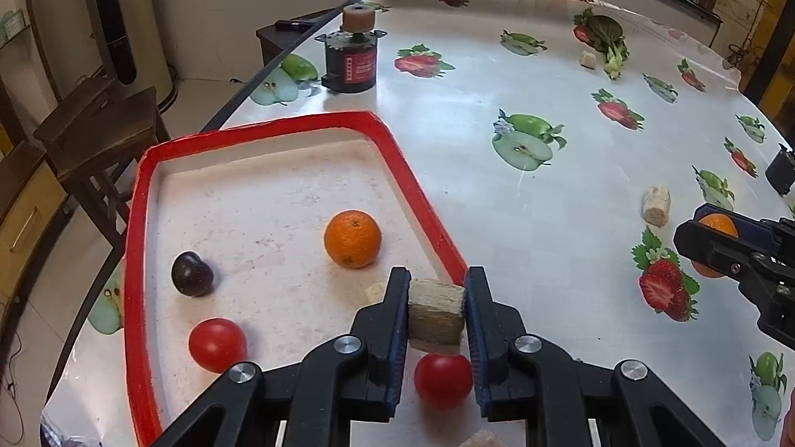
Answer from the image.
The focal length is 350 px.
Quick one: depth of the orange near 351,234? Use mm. Somewhere near 203mm.
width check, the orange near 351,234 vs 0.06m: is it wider No
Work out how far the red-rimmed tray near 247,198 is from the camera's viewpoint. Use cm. I'd say 23.8cm.
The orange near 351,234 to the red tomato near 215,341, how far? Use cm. Roughly 10.2cm.
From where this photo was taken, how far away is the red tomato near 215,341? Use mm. Around 141mm.
